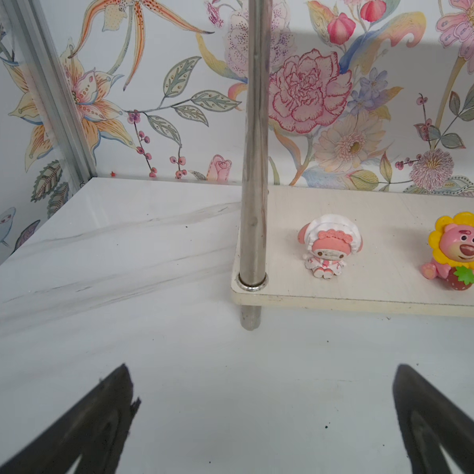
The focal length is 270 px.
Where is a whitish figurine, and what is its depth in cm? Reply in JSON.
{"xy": [332, 239], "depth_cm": 23.6}
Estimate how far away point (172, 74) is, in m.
0.470
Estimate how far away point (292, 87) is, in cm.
48.2
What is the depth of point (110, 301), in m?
0.311
